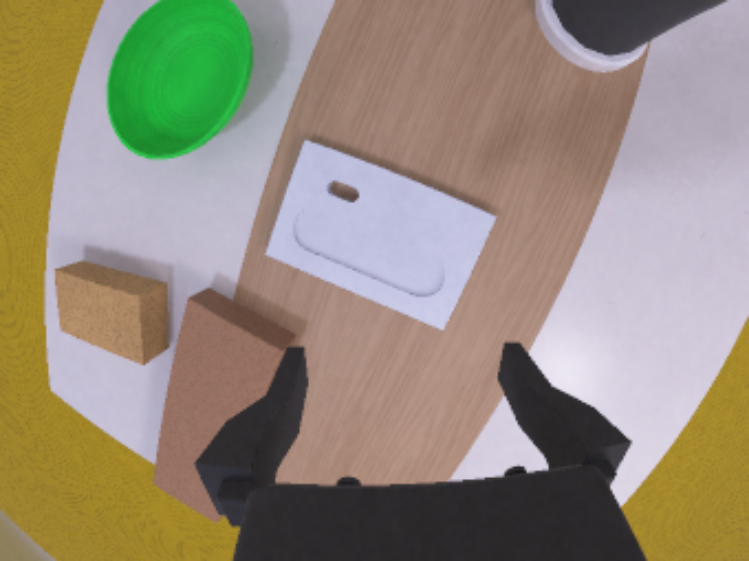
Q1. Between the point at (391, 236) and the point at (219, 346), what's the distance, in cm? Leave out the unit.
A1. 15.8

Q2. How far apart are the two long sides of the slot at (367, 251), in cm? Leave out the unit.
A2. 3.3

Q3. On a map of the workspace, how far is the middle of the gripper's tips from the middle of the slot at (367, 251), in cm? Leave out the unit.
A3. 3.8

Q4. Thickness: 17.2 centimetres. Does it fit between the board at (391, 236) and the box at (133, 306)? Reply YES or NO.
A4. NO

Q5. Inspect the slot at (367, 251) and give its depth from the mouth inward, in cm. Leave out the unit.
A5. 0.4

